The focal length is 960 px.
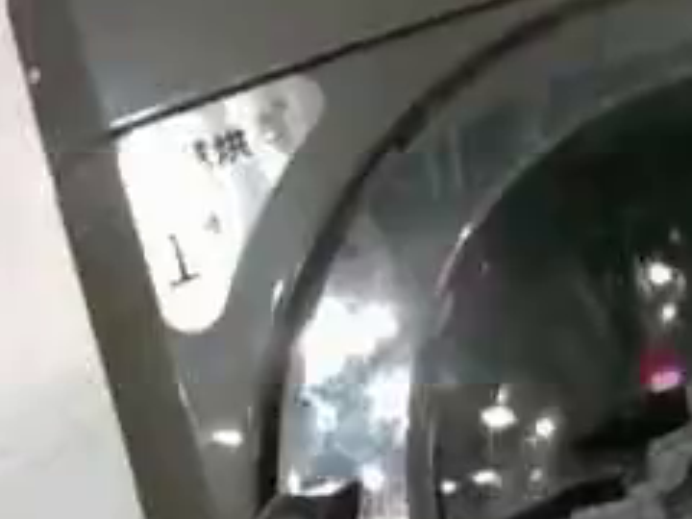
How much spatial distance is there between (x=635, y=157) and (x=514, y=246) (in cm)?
8.9

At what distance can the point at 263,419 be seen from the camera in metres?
0.529

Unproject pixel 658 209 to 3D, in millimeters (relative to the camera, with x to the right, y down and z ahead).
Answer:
(180, -29, 528)

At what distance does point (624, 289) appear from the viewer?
525 mm

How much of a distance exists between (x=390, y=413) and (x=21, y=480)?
0.947 meters

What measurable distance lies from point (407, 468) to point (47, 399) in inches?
37.61

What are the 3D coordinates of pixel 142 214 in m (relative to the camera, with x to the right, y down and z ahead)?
(-0.112, -0.025, 0.570)

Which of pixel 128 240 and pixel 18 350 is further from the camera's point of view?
pixel 18 350

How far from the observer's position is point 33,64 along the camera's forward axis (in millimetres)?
628

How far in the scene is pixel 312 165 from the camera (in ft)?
1.844

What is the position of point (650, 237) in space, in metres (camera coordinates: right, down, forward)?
(0.175, -0.013, 0.527)

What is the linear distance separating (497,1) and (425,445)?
275 millimetres

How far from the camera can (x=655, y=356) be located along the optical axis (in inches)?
20.44

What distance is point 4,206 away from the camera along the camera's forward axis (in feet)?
4.666

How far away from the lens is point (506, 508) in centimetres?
49.9

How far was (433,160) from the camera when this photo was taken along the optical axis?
20.75 inches

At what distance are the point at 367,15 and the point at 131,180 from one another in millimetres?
169

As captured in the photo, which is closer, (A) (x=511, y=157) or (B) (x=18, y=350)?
(A) (x=511, y=157)

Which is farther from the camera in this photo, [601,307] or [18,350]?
[18,350]

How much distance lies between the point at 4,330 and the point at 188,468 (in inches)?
35.81

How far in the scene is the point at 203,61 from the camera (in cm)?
58.9
